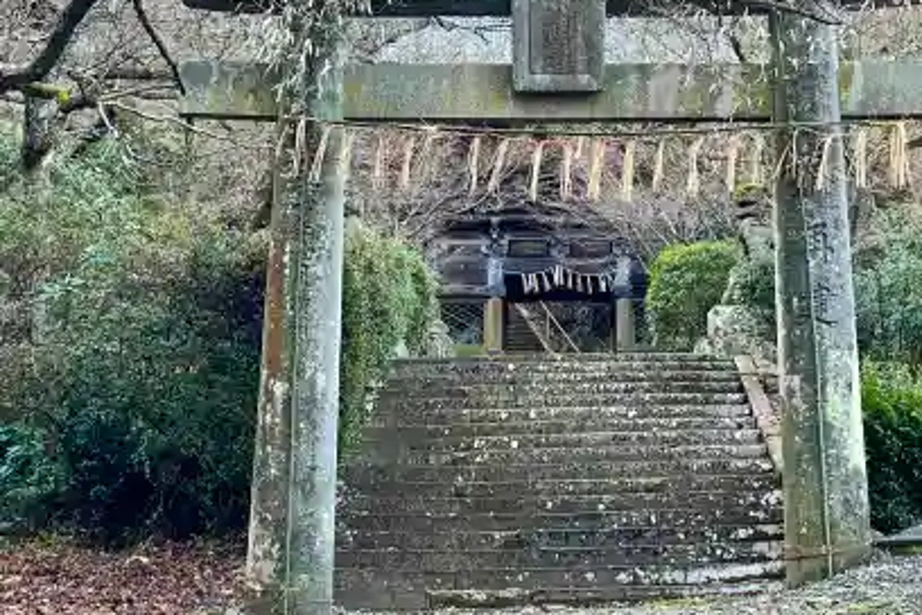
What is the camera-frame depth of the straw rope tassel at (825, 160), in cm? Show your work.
Edge pixels: (828, 136), (819, 190)
True span across the view ≈ 35.7 cm
Span in the image = √((828 − 819)² + (190 − 136)²) = 55 px
Focal length ≈ 1160 px
Depth = focal length × true span / span in the image = 1160 × 35.7 / 55 = 752.9 cm
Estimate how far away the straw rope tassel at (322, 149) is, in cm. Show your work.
Edge pixels: (329, 125), (314, 182)
True span across the view ≈ 37.6 cm
Span in the image = √((329 − 314)² + (182 − 125)²) = 59 px
Depth = focal length × true span / span in the image = 1160 × 37.6 / 59 = 739.3 cm
